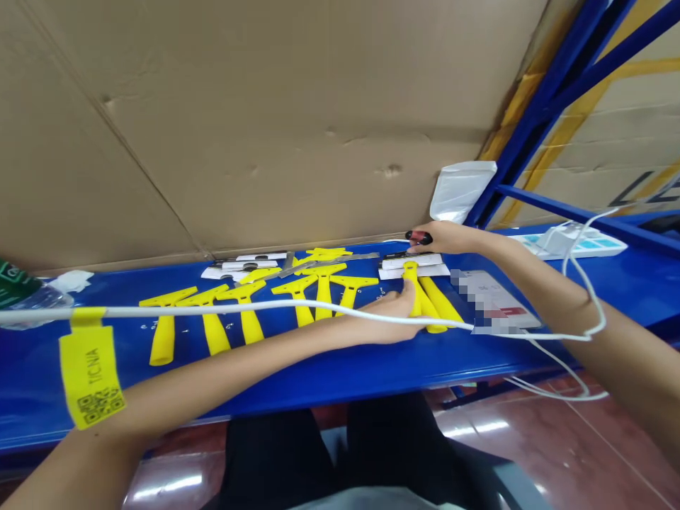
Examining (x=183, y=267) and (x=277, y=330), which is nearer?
(x=277, y=330)

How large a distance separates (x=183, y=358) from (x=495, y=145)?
72.5 cm

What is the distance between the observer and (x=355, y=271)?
490 millimetres

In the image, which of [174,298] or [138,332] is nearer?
[138,332]

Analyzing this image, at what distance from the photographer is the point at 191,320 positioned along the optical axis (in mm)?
382

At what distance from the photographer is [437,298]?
1.350ft

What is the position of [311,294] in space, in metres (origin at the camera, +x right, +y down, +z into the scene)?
(-0.057, 0.101, 0.429)

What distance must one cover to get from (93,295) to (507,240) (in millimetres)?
803

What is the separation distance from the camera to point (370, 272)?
49.3cm

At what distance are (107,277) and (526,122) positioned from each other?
3.142 feet

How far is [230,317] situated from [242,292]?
0.065 m

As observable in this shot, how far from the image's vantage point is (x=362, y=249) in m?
0.567

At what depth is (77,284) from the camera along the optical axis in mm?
452

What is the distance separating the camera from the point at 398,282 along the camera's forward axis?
0.471 m

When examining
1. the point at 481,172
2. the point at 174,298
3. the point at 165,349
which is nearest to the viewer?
the point at 165,349

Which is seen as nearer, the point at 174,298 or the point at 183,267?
the point at 174,298

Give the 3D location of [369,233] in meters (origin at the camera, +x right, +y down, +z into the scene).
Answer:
(0.076, -0.074, 0.594)

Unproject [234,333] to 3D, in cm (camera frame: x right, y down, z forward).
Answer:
(-17.5, 17.0, 35.2)

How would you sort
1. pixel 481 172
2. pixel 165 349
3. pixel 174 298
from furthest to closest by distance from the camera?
pixel 481 172, pixel 174 298, pixel 165 349

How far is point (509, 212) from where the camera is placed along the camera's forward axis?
627 mm

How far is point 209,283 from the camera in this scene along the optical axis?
461 millimetres

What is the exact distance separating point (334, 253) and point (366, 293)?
0.554 ft

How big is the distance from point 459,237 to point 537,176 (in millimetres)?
352
